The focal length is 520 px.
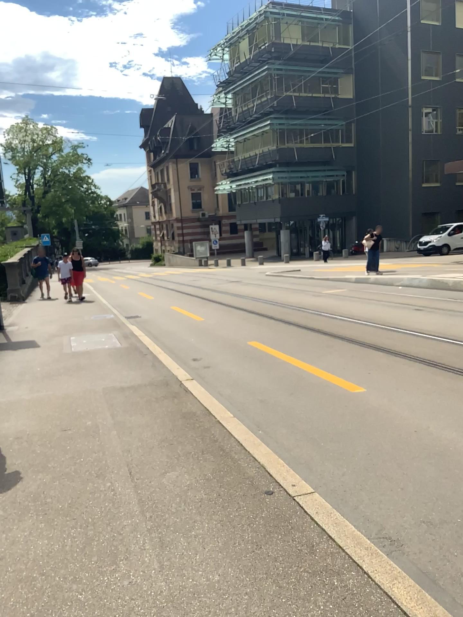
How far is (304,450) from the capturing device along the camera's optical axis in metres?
3.66

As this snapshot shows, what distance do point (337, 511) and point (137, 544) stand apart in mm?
1106

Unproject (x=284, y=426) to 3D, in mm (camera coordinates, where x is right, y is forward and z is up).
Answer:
(434, 4137, -1003)

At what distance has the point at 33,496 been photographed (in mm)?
3061

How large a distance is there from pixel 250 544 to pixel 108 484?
111 centimetres

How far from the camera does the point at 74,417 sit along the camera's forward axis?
449cm

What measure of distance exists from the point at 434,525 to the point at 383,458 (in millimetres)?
810

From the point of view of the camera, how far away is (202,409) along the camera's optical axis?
14.7 ft

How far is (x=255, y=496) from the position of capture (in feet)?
9.67

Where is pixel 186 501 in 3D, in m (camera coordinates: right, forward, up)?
(-0.25, 2.93, -1.13)

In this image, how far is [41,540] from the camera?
2611mm

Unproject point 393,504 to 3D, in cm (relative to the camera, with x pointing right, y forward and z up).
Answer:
(92, 291, -114)

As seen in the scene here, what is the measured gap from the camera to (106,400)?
16.1 feet

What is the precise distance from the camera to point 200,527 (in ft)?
8.68

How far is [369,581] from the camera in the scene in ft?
7.18
